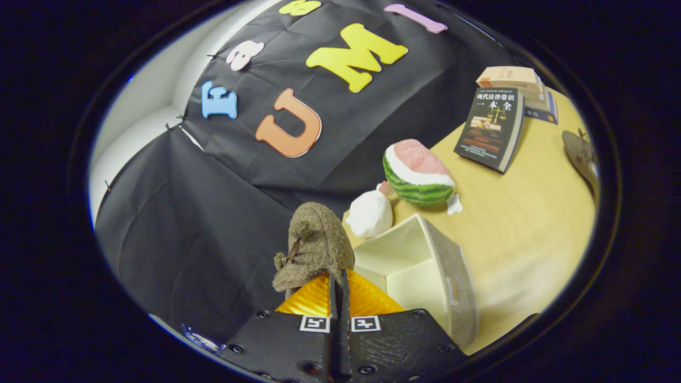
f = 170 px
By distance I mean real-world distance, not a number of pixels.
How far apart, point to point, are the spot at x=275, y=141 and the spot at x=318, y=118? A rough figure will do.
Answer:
27 cm
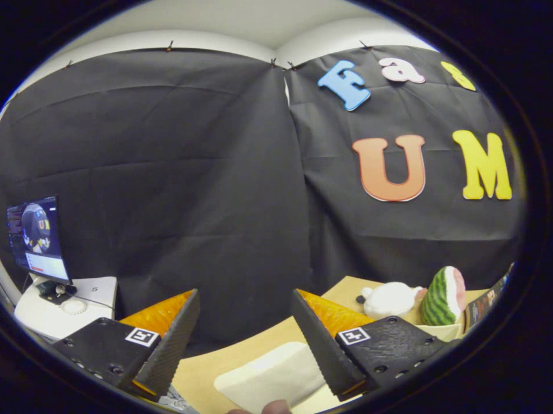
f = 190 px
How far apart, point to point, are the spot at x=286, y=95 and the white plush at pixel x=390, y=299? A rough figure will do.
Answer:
118 cm
